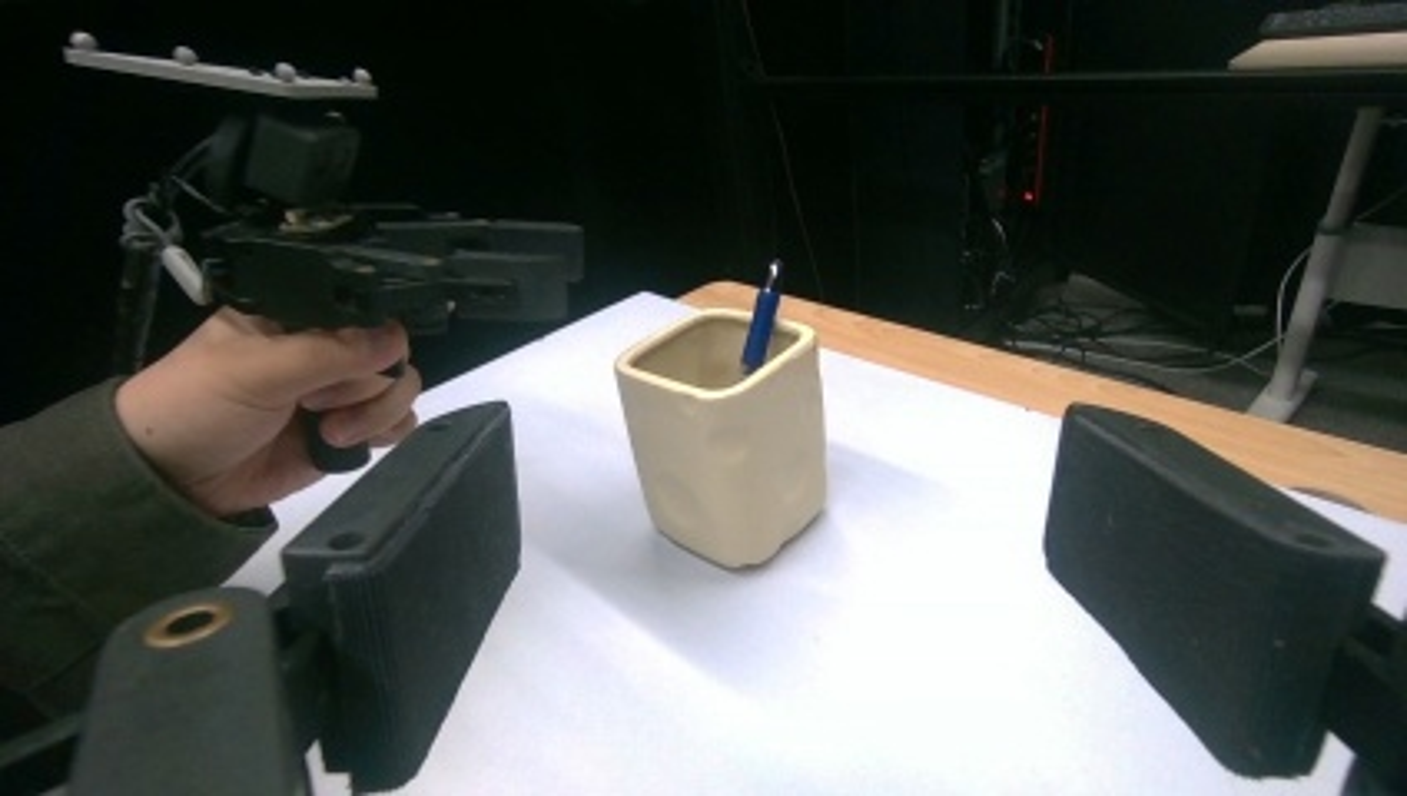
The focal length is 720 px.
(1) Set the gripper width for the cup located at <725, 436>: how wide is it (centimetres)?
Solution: 9.8
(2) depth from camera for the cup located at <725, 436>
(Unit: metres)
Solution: 0.322
